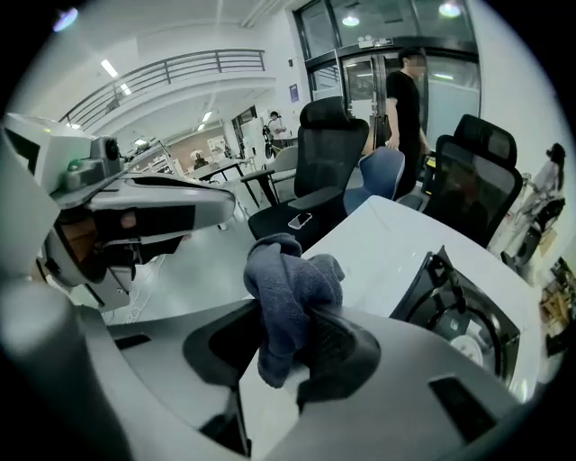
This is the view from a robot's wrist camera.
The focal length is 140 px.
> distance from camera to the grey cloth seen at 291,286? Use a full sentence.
The grey cloth seen at 291,286 appears at a camera distance of 0.082 m.
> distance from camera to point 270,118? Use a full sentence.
Point 270,118 appears at a camera distance of 3.096 m.
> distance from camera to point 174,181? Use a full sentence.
Point 174,181 appears at a camera distance of 0.095 m.
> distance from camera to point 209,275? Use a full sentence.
Point 209,275 appears at a camera distance of 1.215 m.
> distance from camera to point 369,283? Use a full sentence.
Point 369,283 appears at a camera distance of 0.208 m.
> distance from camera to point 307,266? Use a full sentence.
Point 307,266 appears at a camera distance of 0.091 m.
